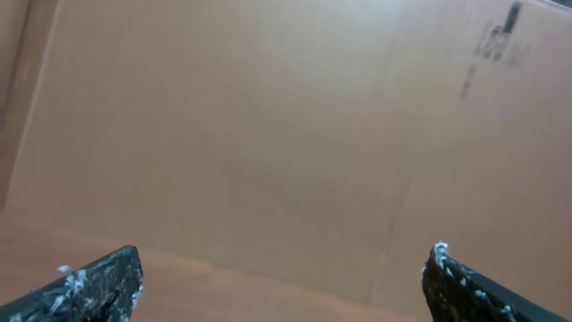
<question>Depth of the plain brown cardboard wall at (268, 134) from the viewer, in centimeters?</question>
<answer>About 62.5 centimeters.</answer>
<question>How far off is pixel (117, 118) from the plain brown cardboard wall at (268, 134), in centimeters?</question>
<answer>About 31.7 centimeters.</answer>
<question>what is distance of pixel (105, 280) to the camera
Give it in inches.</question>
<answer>About 3.0 inches.</answer>
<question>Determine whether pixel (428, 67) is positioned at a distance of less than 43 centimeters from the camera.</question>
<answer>No.</answer>
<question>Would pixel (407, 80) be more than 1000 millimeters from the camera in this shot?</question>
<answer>No.</answer>
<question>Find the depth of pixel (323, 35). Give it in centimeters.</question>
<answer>About 61.0 centimeters.</answer>
